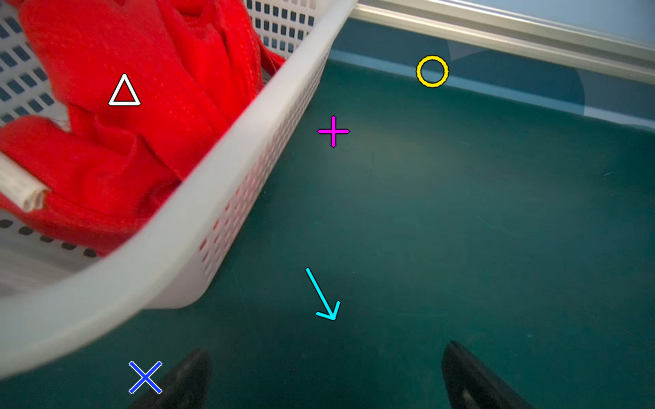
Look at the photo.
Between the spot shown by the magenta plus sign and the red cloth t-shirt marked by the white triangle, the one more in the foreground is the red cloth t-shirt marked by the white triangle.
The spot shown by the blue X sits 11.8cm from the camera.
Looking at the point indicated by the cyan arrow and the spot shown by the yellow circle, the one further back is the spot shown by the yellow circle.
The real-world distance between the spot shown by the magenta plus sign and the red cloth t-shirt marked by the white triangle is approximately 17.1cm.
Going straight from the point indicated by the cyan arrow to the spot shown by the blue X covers 10.4cm.
